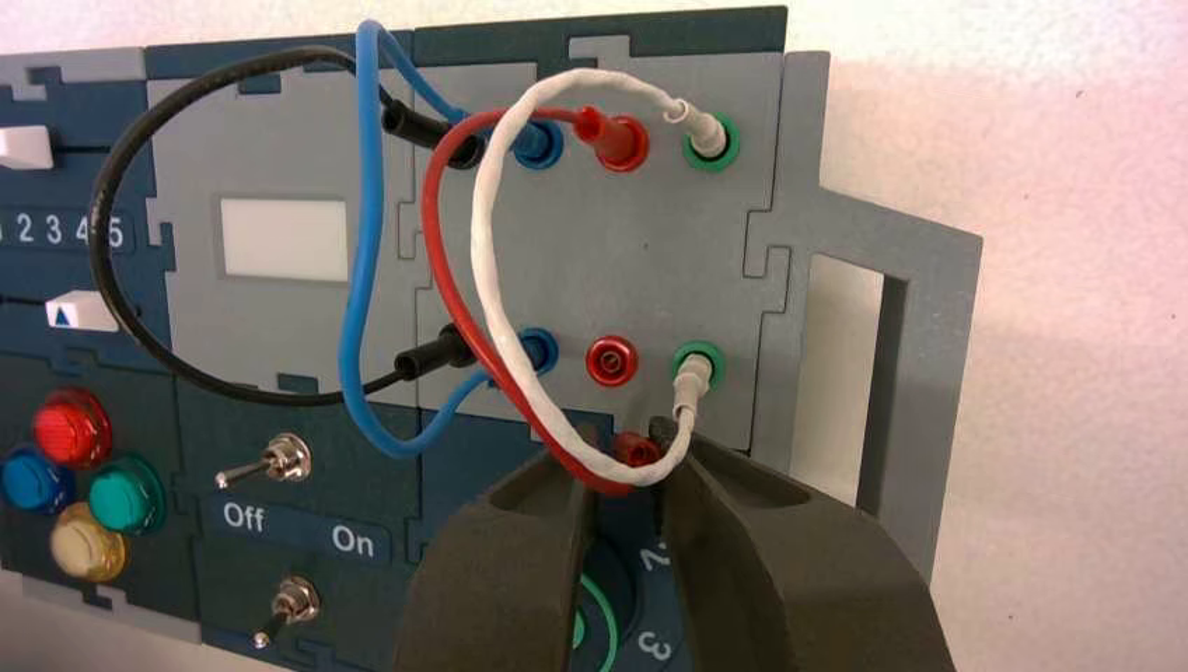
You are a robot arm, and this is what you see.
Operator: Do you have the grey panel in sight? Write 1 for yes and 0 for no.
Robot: 1
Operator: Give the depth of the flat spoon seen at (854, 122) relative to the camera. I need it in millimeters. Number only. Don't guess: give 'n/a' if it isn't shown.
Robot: n/a
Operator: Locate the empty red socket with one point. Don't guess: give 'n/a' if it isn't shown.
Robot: (612, 359)
